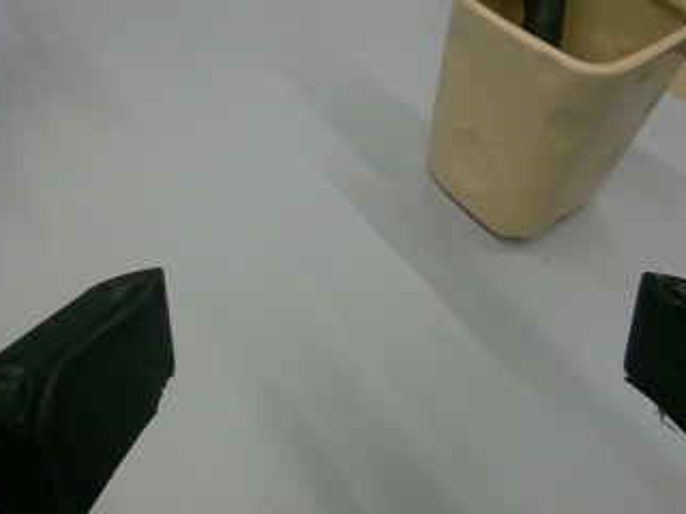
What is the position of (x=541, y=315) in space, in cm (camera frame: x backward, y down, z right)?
(-22.7, 2.9, 9.8)

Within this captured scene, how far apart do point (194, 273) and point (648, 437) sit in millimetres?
226

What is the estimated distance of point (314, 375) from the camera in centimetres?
21.4

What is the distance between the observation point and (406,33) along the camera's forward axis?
36.2 centimetres

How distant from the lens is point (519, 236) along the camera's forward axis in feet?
0.788

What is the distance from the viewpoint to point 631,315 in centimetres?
22.6

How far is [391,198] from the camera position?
0.886 feet

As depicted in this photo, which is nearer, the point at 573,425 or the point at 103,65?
the point at 573,425

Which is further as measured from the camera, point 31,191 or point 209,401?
point 31,191

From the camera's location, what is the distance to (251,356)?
0.720ft

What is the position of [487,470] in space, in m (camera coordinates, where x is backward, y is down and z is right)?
(-0.190, 0.088, 0.060)

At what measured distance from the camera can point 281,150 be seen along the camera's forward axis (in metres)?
0.293

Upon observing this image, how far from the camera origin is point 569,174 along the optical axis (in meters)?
0.203

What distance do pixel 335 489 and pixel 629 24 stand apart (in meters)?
0.241

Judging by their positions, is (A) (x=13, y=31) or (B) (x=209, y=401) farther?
(A) (x=13, y=31)

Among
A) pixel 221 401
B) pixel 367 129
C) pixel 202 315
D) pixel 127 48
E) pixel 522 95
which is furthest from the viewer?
pixel 127 48

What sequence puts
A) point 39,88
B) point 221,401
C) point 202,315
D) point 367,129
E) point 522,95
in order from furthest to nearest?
point 39,88 → point 367,129 → point 202,315 → point 221,401 → point 522,95

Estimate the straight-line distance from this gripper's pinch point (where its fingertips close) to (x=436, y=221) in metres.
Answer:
0.156

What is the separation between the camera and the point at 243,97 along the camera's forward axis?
1.054ft

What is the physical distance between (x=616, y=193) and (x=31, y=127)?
36.9 centimetres

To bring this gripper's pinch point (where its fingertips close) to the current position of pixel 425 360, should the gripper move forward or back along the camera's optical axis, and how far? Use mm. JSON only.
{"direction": "forward", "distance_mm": 104}

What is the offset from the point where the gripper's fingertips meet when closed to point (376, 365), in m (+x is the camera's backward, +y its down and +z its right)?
(-0.104, 0.044, 0.003)

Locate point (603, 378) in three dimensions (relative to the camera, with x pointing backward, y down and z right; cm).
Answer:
(-21.0, 5.6, 12.0)

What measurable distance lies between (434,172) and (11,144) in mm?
265

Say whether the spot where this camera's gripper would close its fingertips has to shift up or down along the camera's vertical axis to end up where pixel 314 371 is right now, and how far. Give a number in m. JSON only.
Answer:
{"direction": "down", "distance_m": 0.046}

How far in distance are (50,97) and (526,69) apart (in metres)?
0.312

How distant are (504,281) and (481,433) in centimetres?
7.9
